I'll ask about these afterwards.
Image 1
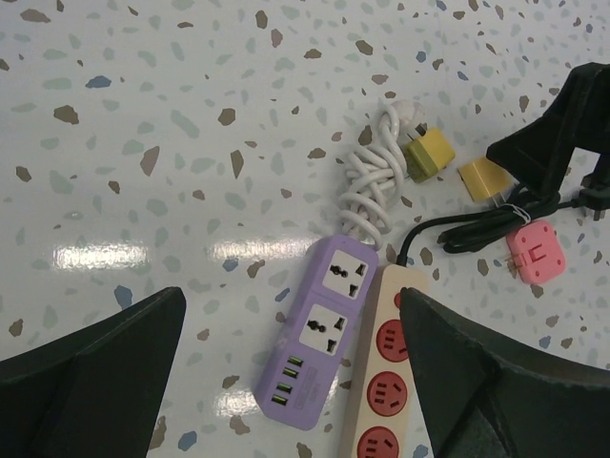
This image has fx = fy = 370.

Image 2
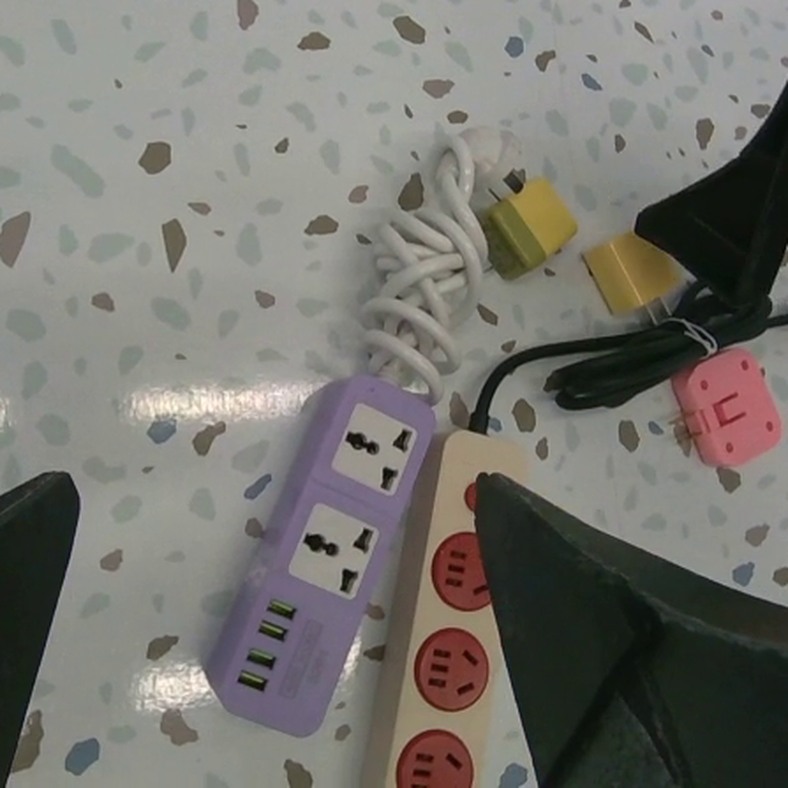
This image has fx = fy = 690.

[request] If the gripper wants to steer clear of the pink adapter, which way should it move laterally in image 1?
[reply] left
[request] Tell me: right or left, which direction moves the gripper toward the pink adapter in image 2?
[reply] right
